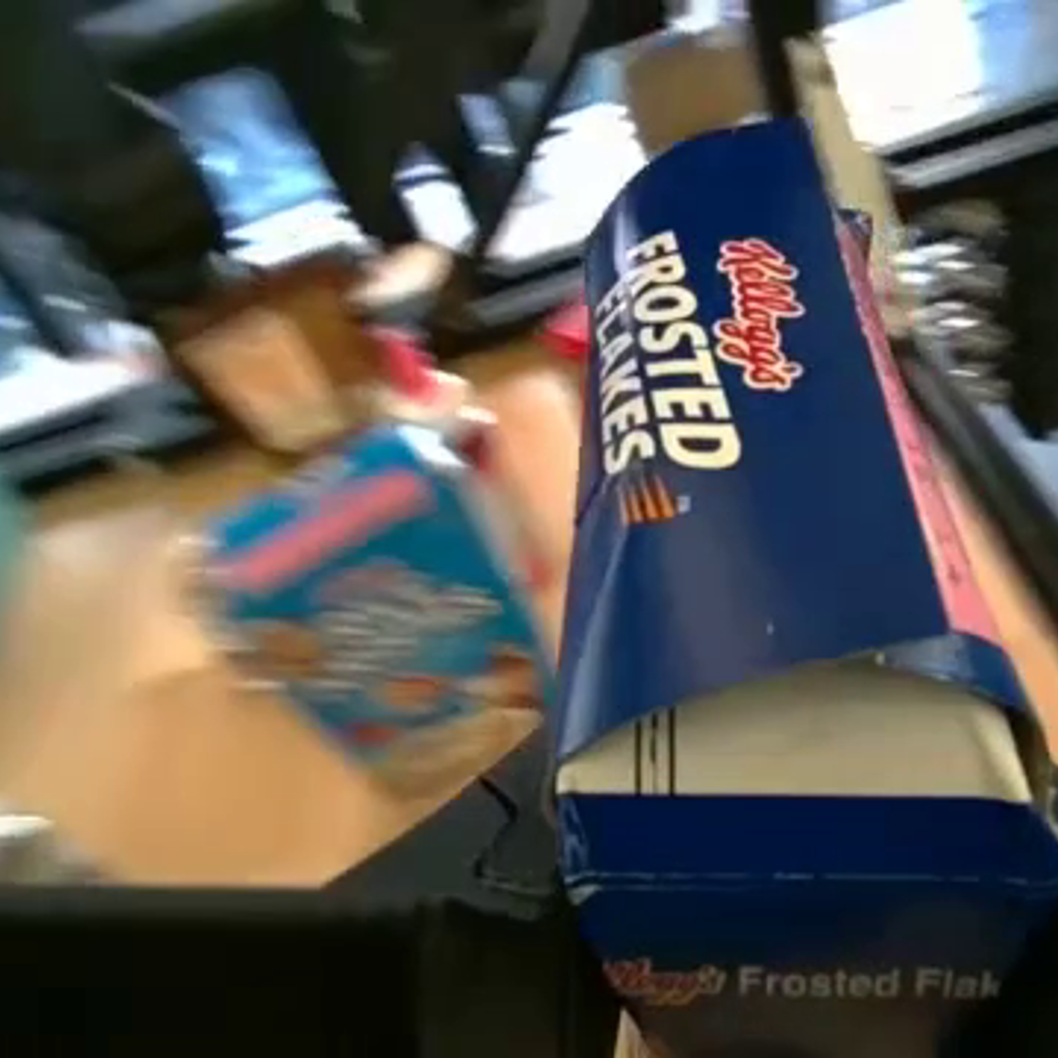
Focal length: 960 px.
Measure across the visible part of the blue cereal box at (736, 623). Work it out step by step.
Physical size ≈ 3.3 cm
Edge pixels: (562, 686), (963, 543)
Apparent size = √((963 − 562)² + (686 − 543)²) = 426 px
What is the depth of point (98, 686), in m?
0.437
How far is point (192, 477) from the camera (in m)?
0.553
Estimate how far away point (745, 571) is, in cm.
7.1
